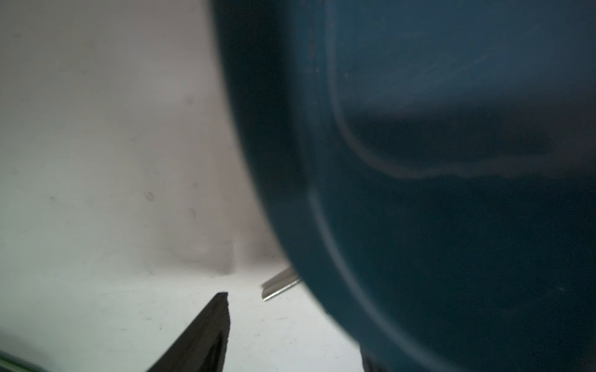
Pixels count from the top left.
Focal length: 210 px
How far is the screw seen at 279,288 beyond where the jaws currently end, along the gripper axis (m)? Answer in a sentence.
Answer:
Only counting the approach direction, the screw seen at 279,288 is forward of the fingertip plane by 0.013 m.
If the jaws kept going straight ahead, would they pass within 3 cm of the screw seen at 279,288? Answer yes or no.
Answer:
yes
